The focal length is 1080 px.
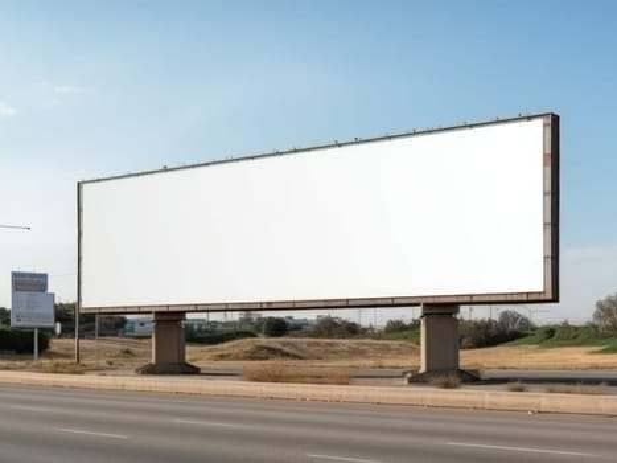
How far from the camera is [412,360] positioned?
79.7 m

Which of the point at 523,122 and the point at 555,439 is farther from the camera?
the point at 523,122

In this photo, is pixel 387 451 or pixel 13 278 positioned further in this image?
pixel 13 278

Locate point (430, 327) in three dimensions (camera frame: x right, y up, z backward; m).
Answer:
(4.78, -3.77, -42.48)

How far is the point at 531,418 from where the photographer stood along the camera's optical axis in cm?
2277

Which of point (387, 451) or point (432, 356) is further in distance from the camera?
point (432, 356)

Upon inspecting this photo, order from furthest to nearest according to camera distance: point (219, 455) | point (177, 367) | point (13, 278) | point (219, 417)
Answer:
point (13, 278), point (177, 367), point (219, 417), point (219, 455)

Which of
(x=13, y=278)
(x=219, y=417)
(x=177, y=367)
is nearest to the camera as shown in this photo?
(x=219, y=417)

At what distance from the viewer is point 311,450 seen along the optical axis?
1552 cm

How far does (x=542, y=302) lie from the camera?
39072mm

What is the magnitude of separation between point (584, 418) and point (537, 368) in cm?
3901

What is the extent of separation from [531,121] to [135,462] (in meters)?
27.6

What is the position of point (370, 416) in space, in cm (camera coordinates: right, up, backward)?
(136, -405, -2378)

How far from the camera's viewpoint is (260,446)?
16.2 metres

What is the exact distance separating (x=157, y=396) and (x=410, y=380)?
1128 centimetres

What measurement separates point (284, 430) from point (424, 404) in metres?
8.68

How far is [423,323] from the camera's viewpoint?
141 feet

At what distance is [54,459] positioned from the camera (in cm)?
1445

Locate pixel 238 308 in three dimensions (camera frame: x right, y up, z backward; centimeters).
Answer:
(-324, -358, -5033)

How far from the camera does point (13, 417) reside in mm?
22821

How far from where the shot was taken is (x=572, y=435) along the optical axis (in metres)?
17.8

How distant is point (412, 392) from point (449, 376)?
12.0 metres

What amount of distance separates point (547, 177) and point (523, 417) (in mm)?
16513
